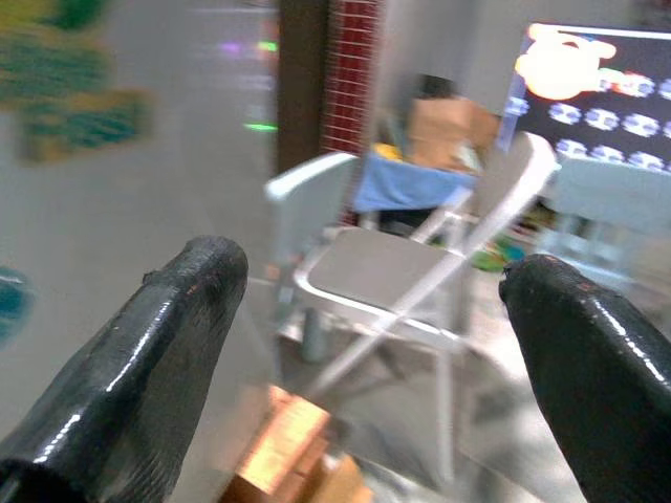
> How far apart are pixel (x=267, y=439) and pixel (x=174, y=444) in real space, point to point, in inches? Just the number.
30.8
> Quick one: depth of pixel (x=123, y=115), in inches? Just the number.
12.9
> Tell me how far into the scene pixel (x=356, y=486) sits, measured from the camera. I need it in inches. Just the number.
34.3
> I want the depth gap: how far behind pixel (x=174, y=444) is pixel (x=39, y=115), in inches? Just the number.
7.8
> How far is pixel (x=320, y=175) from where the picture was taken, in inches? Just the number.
33.7
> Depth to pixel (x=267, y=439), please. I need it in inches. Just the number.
30.6
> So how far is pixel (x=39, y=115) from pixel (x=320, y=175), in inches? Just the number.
24.1
